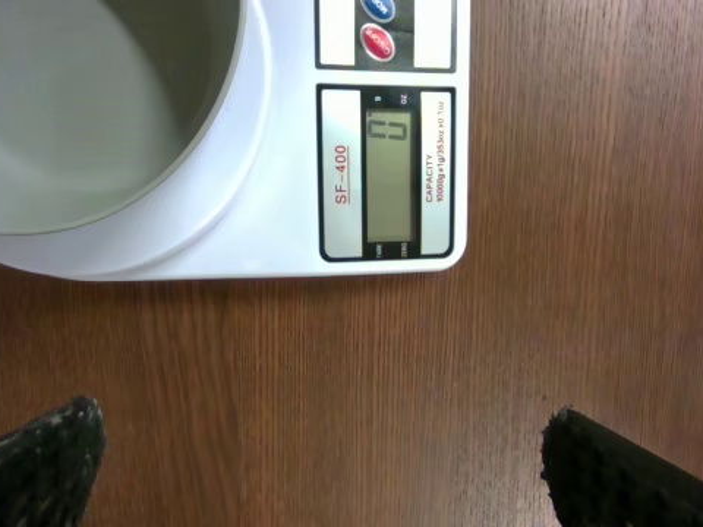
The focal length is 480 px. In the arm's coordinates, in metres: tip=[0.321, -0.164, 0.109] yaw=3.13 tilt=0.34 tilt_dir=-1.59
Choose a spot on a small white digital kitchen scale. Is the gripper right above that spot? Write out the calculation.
Small white digital kitchen scale: pixel (317, 191)
Where the gripper would land: (330, 307)
Error right in the image ~ -0.006 m
Error up in the image ~ 0.051 m
Image right, in the arm's axes = (cos(yaw), sin(yaw)) = (cos(3.13), sin(3.13)) = (-1.000, 0.012)
Image up, in the arm's axes = (-sin(yaw), cos(yaw)) = (-0.012, -1.000)
Move = error right * image right + error up * image up = -0.006 * (-1.000, 0.012) + 0.051 * (-0.012, -1.000) = (0.005, -0.051) m
New position = tip + move = (0.321, -0.164) + (0.005, -0.051) = (0.326, -0.215) m
Length of the move = sqrt(0.005**2 + (-0.051)**2) = 0.051 m
Lined up (within 0.02 m)? 0.051 >= 0.02, so no
